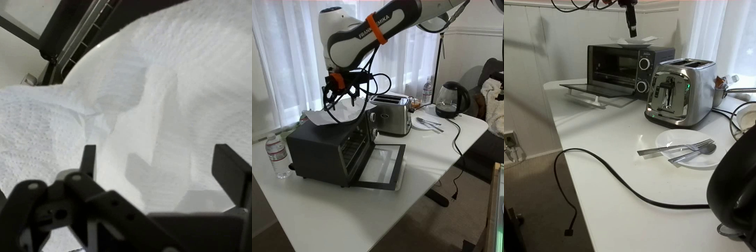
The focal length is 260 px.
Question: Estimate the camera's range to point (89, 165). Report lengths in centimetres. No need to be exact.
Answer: around 13 centimeters

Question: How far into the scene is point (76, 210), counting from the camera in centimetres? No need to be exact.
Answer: around 11 centimeters

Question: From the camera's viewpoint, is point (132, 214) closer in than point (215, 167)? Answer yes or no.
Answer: yes

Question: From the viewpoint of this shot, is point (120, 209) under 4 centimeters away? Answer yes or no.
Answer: no

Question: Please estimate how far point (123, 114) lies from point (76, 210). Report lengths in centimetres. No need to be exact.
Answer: around 10 centimeters

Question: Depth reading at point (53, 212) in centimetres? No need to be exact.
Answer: around 11 centimeters

